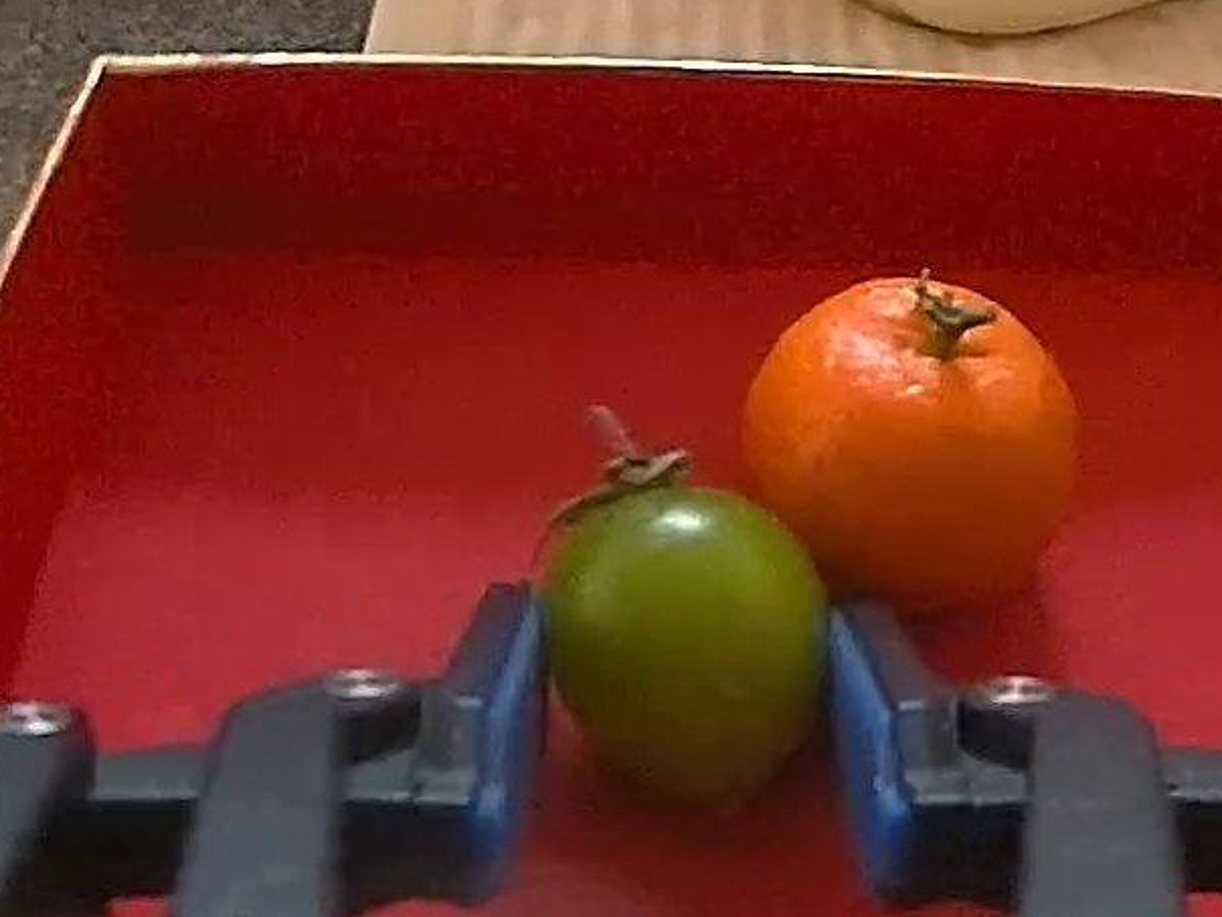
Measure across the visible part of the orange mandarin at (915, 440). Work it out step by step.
Physical size ≈ 4.1 cm
Edge pixels: (806, 310), (1031, 578)
Size in the image = sqrt((1031 - 806)^2 + (578 - 310)^2) = 350 px
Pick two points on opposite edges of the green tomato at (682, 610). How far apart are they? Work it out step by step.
Physical size ≈ 3.0 cm
Edge pixels: (598, 760), (746, 500)
Size in the image = sqrt((746 - 598)^2 + (760 - 500)^2) = 299 px
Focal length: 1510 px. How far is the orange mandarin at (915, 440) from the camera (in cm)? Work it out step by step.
Depth = focal length * physical size / size in the image = 1510 * 4.1 / 350 = 17.7 cm
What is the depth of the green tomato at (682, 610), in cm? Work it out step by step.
Depth = focal length * physical size / size in the image = 1510 * 3.0 / 299 = 15.2 cm
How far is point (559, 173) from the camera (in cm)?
21.1
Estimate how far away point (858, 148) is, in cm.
21.1
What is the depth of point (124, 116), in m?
0.198
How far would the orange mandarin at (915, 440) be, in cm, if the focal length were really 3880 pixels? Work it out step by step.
Depth = focal length * physical size / size in the image = 3880 * 4.1 / 350 = 45.5 cm
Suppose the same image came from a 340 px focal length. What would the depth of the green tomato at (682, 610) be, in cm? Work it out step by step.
Depth = focal length * physical size / size in the image = 340 * 3.0 / 299 = 3.4 cm
